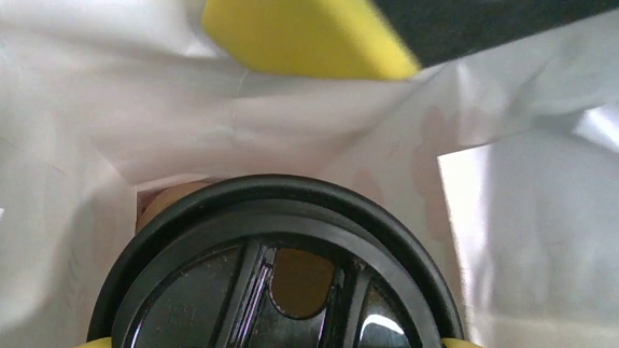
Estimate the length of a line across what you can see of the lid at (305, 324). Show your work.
True size ≈ 7.9 cm
Endpoints: (92, 324), (459, 324)
Apparent size = 459 − 92 = 367 px
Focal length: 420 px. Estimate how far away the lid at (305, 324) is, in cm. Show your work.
Distance from the camera = focal length × true size ÷ apparent size = 420 × 7.9 ÷ 367 = 9.0 cm
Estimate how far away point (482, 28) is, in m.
0.06
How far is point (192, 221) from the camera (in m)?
0.09
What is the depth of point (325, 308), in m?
0.09
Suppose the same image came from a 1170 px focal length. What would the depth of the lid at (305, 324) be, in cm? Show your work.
Distance from the camera = focal length × true size ÷ apparent size = 1170 × 7.9 ÷ 367 = 25.2 cm
